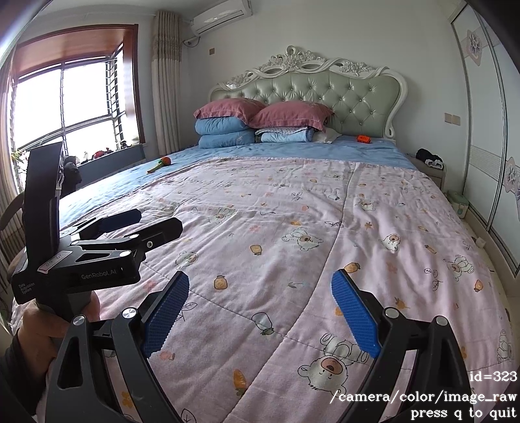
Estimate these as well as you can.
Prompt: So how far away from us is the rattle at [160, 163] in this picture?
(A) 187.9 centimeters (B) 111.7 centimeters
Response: B

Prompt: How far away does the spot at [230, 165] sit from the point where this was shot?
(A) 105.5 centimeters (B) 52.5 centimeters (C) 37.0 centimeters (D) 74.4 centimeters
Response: D

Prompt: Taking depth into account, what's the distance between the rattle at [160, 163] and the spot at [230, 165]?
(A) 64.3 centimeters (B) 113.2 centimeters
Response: A

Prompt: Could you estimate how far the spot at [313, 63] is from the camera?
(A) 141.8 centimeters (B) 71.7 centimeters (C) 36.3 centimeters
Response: A

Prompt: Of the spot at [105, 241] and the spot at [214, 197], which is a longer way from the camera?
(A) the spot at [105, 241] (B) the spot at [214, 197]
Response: B

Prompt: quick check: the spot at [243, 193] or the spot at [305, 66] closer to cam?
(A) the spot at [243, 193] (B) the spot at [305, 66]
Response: A

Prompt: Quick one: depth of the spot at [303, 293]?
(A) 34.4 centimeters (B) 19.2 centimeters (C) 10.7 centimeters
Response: B

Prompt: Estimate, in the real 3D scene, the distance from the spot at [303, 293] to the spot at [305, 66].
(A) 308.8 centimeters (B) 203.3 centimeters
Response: B

